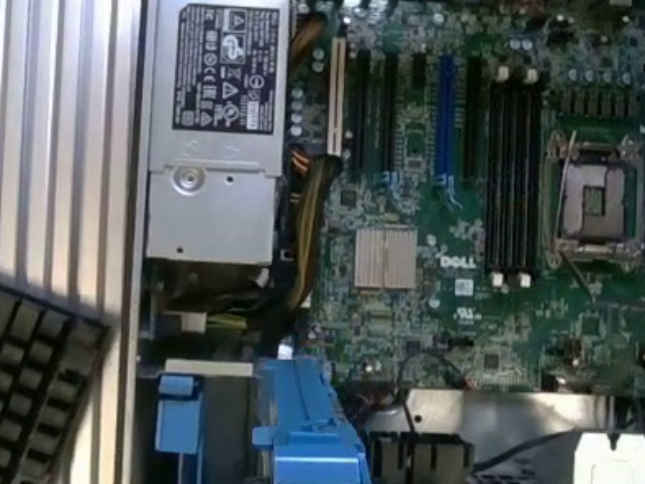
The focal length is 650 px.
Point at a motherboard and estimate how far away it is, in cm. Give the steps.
Location: (518, 241)
Opposite edges: (497, 5), (503, 389)
Size in the image = sqrt((503 - 497)^2 + (389 - 5)^2) = 384 px
Actual size: about 28.6 cm
Distance = focal length * actual size / size in the image = 650 * 28.6 / 384 = 48.4 cm
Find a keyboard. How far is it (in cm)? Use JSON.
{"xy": [5, 365], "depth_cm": 44.5}
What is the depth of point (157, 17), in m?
0.319
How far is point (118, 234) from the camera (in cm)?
48.0
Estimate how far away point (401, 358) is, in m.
0.466
